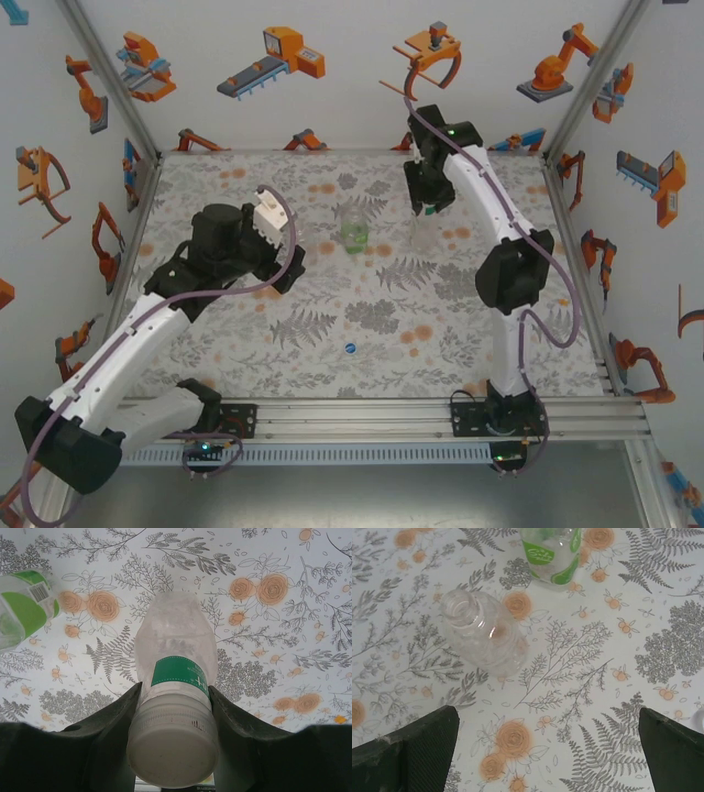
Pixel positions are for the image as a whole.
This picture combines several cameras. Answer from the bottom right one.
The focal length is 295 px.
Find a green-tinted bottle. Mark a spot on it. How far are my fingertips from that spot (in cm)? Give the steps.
Where the fingertips would meet: at (546, 712), depth ≈ 14.9 cm
Green-tinted bottle: at (552, 536), depth ≈ 28.4 cm
Ahead = object depth − fingertip depth = 28.4 − 14.9 = 13.5 cm
Right of the fingertips ≈ 0.6 cm
Down from the fingertips ≈ -15.4 cm
Total distance = √(ahead² + right² + down²) = √(13.5² + 0.6² + (-15.4)²) = 20.5 cm
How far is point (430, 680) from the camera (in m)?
0.38
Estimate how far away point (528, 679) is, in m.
0.37
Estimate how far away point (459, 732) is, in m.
0.37
